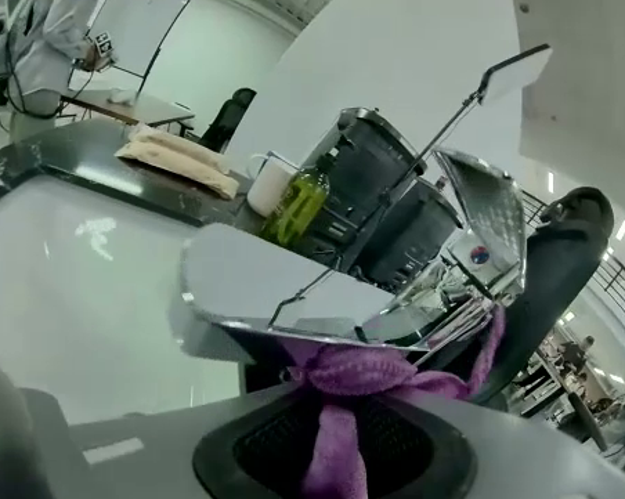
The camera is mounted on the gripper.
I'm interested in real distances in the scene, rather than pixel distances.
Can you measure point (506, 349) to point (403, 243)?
128.3 cm
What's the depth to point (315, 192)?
28.9 cm
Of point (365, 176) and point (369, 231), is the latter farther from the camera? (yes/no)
yes
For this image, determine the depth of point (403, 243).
158.3 cm
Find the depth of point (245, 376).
14.9 cm
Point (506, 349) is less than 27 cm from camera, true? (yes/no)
no
